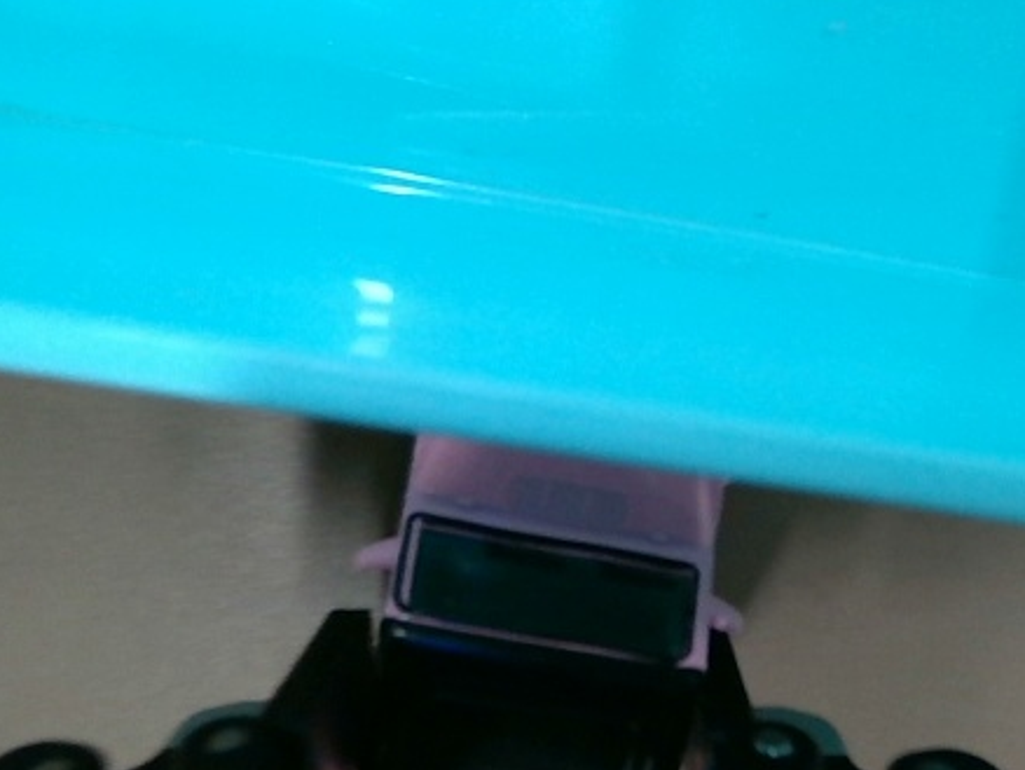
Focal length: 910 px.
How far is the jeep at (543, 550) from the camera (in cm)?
13.1
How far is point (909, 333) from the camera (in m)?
0.125
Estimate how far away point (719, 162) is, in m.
0.156
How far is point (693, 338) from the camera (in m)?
0.107
